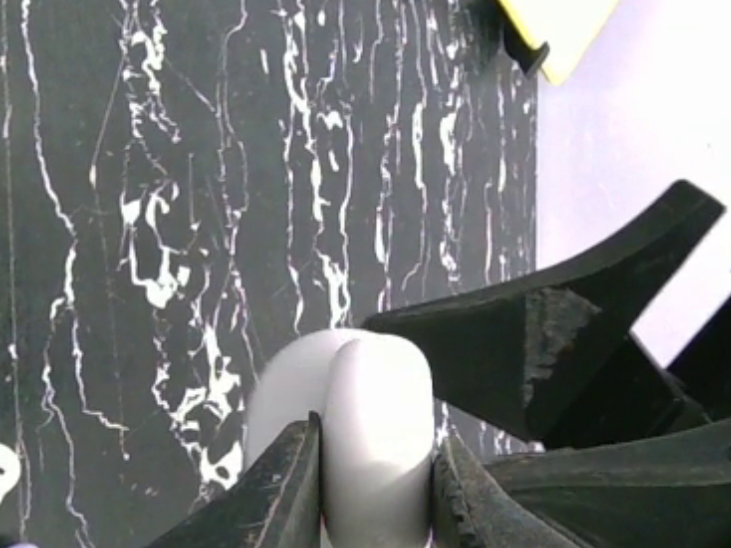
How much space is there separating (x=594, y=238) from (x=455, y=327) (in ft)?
1.859

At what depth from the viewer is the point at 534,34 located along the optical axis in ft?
2.052

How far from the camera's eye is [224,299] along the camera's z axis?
31.7 centimetres

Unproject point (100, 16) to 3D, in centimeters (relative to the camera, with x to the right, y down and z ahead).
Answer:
(-8.5, -8.2, 26.2)

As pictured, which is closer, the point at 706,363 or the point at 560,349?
the point at 706,363

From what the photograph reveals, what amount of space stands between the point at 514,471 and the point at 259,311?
0.191 m

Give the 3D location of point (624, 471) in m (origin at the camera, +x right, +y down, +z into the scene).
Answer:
(0.054, 0.041, 0.159)

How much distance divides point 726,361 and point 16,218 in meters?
0.212

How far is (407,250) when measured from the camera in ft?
1.582

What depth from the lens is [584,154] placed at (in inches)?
30.57

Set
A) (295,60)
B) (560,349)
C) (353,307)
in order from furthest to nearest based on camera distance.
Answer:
(353,307) > (295,60) > (560,349)

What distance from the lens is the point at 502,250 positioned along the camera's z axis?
25.92 inches

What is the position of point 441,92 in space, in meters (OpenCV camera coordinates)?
(0.051, -0.120, 0.533)

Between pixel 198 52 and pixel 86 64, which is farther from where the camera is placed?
pixel 198 52

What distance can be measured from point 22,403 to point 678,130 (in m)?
0.667

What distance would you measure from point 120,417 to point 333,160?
0.184m

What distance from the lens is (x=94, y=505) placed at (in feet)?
0.824

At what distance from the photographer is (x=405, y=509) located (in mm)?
131

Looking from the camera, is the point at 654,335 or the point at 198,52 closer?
the point at 198,52

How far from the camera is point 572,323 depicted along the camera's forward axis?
0.250 meters

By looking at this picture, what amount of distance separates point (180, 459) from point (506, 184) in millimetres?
449

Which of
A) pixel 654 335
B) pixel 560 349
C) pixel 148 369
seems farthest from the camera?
pixel 654 335

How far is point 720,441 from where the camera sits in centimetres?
15.9
